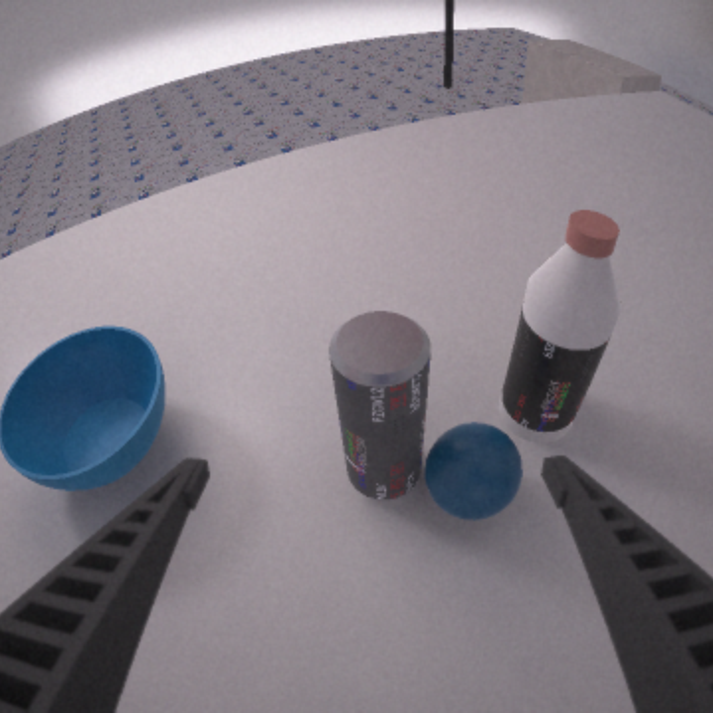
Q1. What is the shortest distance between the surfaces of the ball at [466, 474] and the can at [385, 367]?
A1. Roughly 0.004 metres.

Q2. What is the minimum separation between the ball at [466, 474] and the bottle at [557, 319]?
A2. Roughly 0.032 metres.

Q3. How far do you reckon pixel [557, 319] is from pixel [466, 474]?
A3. Roughly 0.105 metres.

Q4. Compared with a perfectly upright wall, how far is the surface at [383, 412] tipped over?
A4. Roughly 0 deg.

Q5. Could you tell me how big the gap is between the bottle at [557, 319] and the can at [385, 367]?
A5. Roughly 0.074 metres.

